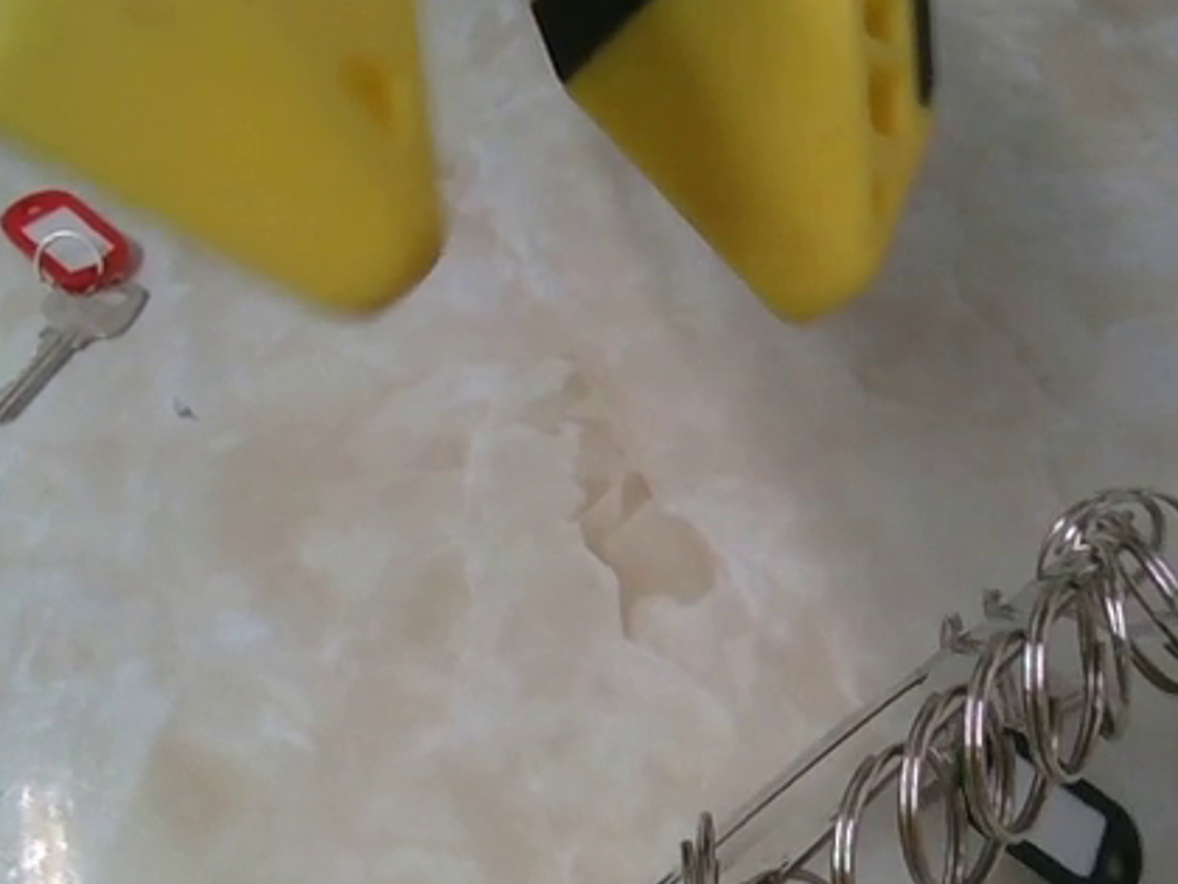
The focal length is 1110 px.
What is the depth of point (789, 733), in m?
0.242
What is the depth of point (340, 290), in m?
0.093
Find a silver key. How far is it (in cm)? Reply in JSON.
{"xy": [79, 321], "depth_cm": 29.8}
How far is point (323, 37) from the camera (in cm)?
8.3
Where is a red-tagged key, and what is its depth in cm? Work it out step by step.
Position in the image: (63, 237)
Endpoints: (38, 271), (96, 213)
Apparent size = √((96 − 38)² + (271 − 213)²) = 82 px
Actual size ≈ 2.4 cm
Depth = focal length × actual size ÷ apparent size = 1110 × 2.4 ÷ 82 = 32.5 cm
